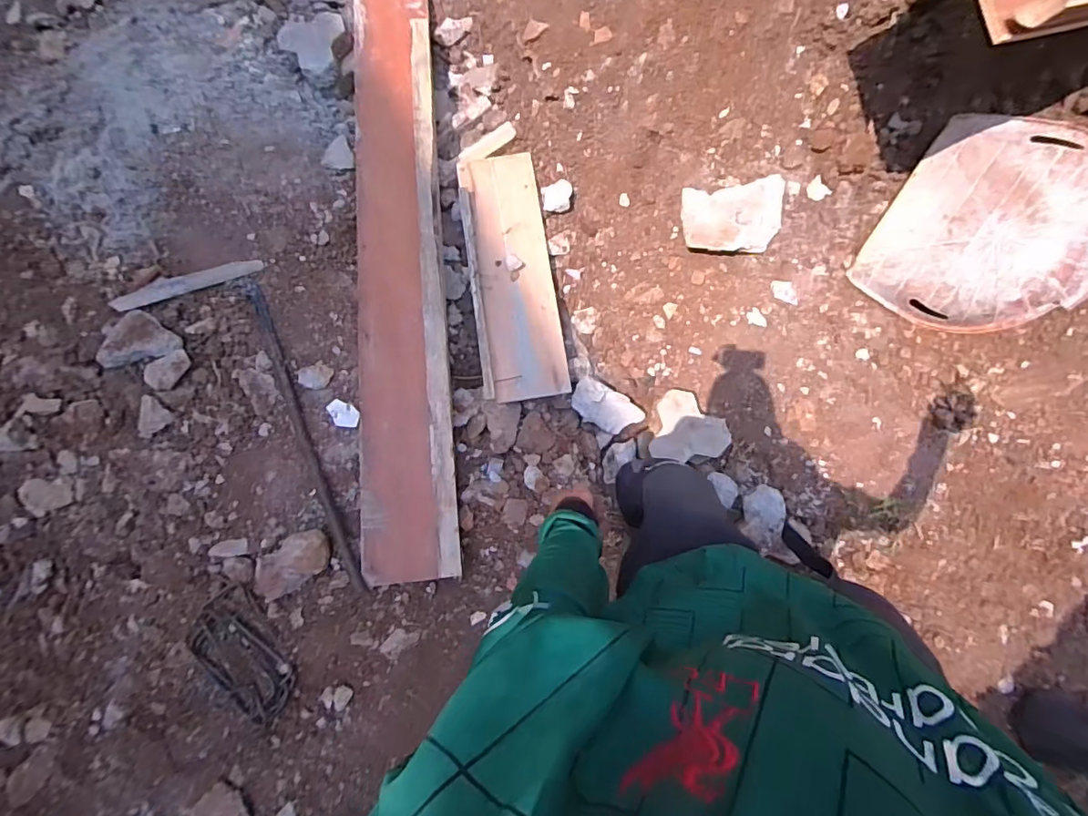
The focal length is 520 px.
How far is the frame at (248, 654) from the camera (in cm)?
115.6
